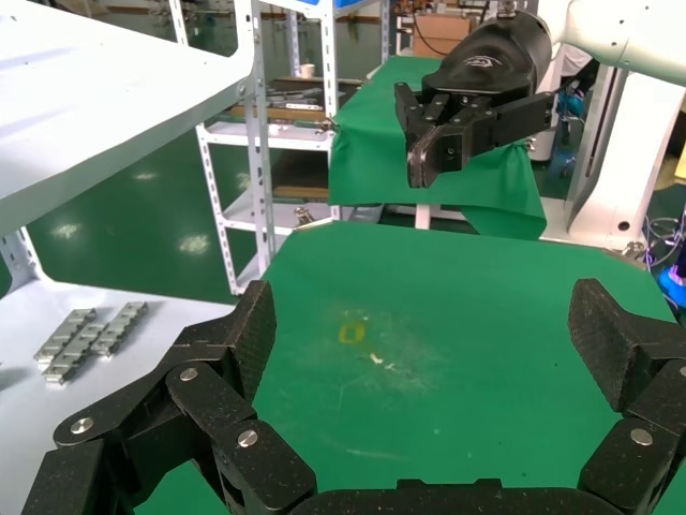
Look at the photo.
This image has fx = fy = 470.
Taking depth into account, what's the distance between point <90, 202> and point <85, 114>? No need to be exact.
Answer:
2.5 metres.
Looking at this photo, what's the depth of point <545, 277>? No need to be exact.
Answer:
0.7 metres.
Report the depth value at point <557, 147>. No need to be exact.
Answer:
3.6 metres.
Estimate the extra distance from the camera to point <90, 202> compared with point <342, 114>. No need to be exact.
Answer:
1.3 metres.
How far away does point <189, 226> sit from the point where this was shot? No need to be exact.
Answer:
2.5 metres.
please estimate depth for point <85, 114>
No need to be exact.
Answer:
0.5 metres.
